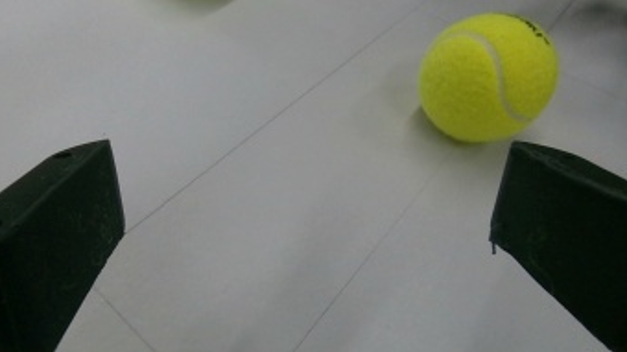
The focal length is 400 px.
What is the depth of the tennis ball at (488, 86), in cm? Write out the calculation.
Real size ≈ 6.3 cm
Endpoints: (488, 13), (488, 140)
Apparent size = 140 − 13 = 127 px
Distance = focal length × real size ÷ apparent size = 400 × 6.3 ÷ 127 = 19.8 cm
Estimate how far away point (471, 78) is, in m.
0.190
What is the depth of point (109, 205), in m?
0.090
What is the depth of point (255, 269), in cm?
17.6
